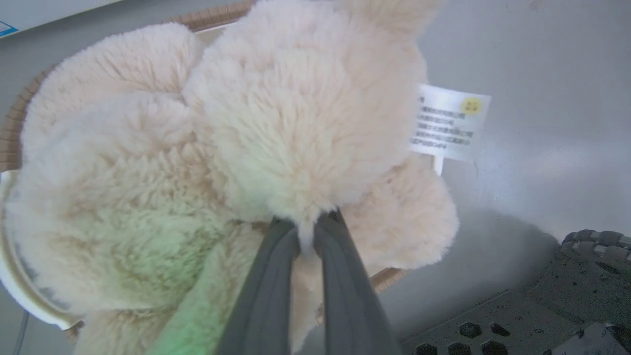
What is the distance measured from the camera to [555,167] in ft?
1.28

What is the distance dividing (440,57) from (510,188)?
23.9 centimetres

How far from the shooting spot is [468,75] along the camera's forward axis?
36.8 cm

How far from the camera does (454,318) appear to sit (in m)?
0.37

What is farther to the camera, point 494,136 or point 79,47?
point 494,136

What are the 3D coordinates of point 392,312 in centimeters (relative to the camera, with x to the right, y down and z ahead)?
(12.3, 21.5, 36.5)

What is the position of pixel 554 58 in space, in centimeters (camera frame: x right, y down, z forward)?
(41.5, -19.4, 38.8)

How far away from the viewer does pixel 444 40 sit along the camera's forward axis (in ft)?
1.19

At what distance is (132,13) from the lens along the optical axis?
30.4cm

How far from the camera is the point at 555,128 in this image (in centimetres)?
39.0

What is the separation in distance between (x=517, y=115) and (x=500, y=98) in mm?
42

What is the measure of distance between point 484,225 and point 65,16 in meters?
0.66

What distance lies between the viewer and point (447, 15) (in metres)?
0.36

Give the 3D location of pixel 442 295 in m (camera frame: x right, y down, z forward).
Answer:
(0.206, 0.194, 0.373)

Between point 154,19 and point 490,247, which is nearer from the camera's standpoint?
point 154,19

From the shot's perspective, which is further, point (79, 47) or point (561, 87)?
point (561, 87)

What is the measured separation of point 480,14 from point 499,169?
0.816ft

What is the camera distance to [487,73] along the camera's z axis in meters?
0.37

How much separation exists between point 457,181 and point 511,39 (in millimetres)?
253

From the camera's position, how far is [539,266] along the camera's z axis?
0.39 m

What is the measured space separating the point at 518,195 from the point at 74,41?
26.93 inches
